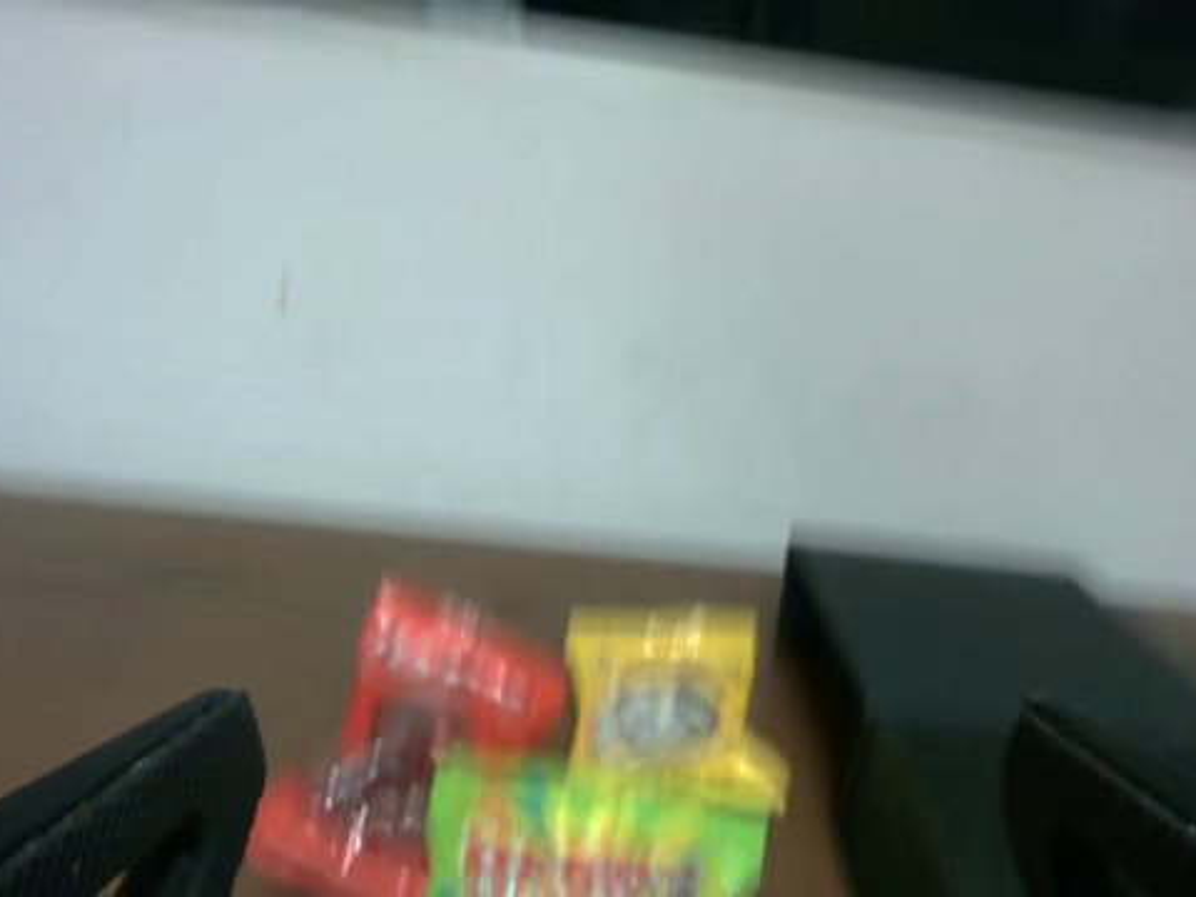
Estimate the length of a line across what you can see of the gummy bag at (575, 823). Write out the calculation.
Actual size ≈ 14.1 cm
Opposite edges: (429, 823), (766, 823)
Size in pixels = 766 − 429 = 337 px
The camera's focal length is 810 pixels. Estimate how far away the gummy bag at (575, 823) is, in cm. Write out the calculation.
Distance from the camera = focal length × actual size / size in pixels = 810 × 14.1 / 337 = 33.9 cm
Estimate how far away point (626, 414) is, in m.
0.654
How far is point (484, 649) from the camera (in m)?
0.442
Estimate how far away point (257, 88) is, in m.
0.563
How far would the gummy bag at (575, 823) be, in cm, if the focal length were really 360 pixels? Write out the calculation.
Distance from the camera = focal length × actual size / size in pixels = 360 × 14.1 / 337 = 15.1 cm
